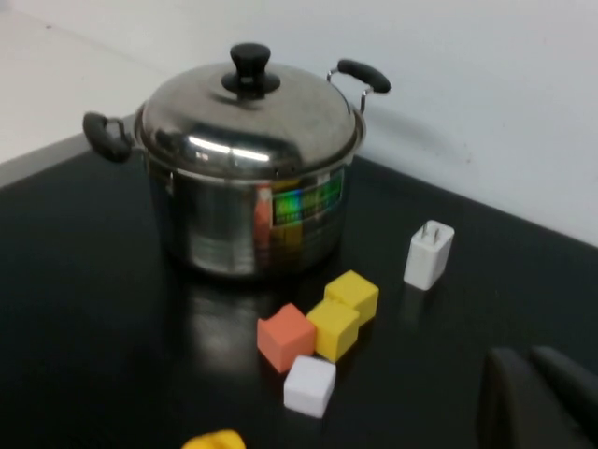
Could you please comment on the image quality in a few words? Slightly blurry and rather dim
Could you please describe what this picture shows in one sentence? A lidded metal pot with dark handles sits on a dark surface near several small coloured blocks, a white plug-like object with metal prongs and a partly visible yellow object, with a pale wall behind.
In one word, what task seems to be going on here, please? Sorting
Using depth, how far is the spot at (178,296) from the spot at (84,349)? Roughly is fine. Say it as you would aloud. Ninety-seven millimetres.
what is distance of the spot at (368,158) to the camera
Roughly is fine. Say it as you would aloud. Eight hundred fourteen millimetres.
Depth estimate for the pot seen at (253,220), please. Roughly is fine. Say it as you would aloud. Five hundred nine millimetres.
